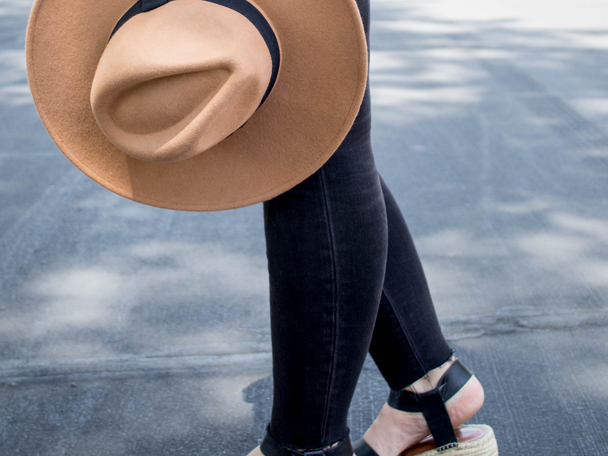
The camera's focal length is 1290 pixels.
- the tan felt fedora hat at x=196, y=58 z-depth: 1355 mm
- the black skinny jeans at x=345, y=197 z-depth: 1487 mm
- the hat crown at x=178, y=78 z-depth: 1367 mm
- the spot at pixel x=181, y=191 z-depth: 1499 mm
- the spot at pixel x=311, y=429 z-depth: 1531 mm
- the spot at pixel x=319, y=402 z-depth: 1514 mm
